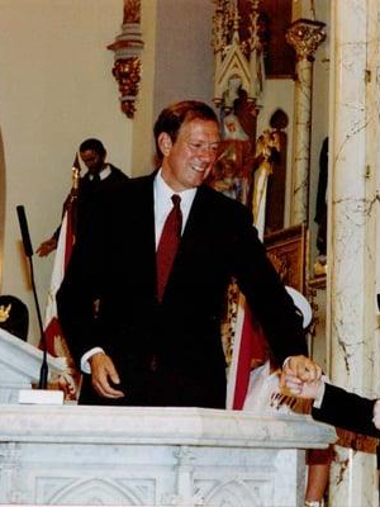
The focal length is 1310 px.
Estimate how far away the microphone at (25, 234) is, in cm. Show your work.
Edge pixels: (19, 204), (29, 257)
True size parallel to the image plane ≈ 16.9 cm
Size in the image = √((29 − 19)² + (257 − 204)²) = 54 px
Depth = focal length × true size / size in the image = 1310 × 16.9 / 54 = 410.0 cm
